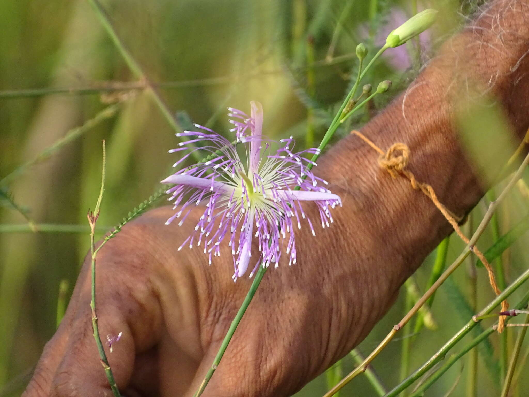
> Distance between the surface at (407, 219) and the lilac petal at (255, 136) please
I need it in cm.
Approximately 14.1 cm
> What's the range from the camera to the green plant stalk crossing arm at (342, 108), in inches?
Approximately 10.5 in
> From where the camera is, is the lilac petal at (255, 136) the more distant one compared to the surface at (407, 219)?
No
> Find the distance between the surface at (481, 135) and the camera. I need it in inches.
Approximately 9.5 in
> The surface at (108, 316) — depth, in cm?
Approximately 32.0 cm
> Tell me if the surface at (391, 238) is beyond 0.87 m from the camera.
No
